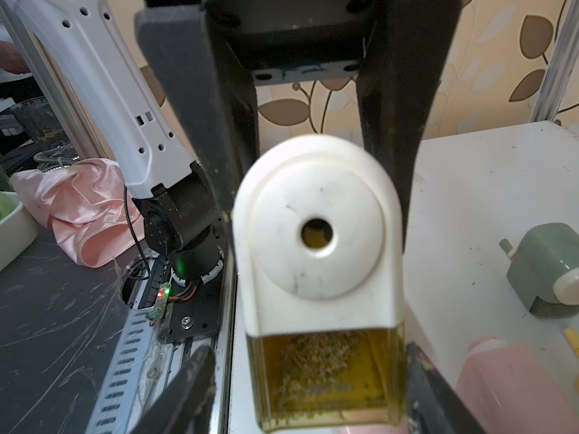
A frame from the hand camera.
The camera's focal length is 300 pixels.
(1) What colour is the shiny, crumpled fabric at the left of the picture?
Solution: The crumpled fabric is pink.
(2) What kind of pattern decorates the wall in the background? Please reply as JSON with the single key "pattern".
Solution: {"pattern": "leaves"}
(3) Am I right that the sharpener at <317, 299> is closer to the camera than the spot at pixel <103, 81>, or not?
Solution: yes
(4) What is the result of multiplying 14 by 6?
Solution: Eighty-four
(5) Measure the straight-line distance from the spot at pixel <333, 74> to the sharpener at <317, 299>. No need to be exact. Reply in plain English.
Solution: The estimated distance from the sharpener at <317, 299> to the spot at pixel <333, 74> is 10 centimetres.
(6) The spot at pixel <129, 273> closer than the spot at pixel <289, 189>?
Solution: no
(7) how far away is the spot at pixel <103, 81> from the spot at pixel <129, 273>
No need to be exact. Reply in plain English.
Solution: The actual distance between the spot at pixel <129, 273> and the spot at pixel <103, 81> is close to 27 centimetres.
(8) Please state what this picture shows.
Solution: The picture shows a close view of a pencil sharpener with a cream front and a yellow translucent container between black gripper fingers, with a white robotic arm and a white table behind it.
